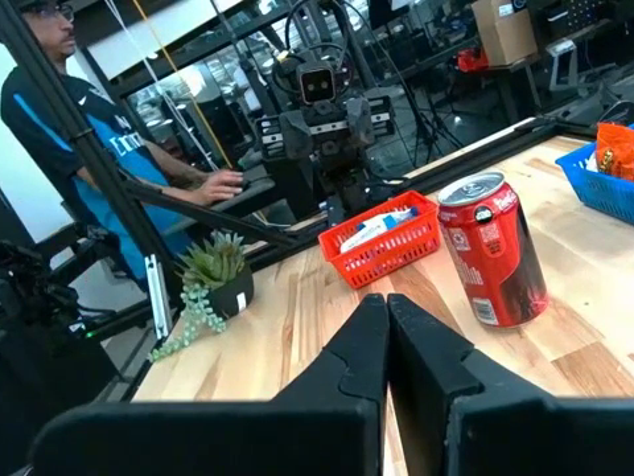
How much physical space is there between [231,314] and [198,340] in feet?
0.192

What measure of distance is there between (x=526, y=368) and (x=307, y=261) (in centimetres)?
45.1

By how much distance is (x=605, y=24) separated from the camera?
205.6cm

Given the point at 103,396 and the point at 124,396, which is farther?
the point at 103,396

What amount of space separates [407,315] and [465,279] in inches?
11.16

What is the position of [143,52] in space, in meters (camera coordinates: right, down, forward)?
(-1.407, -1.511, 3.590)

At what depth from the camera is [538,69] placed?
2302 mm

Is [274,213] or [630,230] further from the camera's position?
[274,213]

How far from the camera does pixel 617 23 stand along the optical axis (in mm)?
2045

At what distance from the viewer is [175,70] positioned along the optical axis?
11.634 feet

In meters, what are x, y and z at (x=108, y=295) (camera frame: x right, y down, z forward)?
(-1.636, 0.455, 3.512)

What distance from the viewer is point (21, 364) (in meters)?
2.345

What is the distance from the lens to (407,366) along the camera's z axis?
8.0 centimetres

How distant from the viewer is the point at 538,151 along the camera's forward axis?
26.98 inches

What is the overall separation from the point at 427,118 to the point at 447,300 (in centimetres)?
331.2

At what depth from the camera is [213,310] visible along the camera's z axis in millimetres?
625
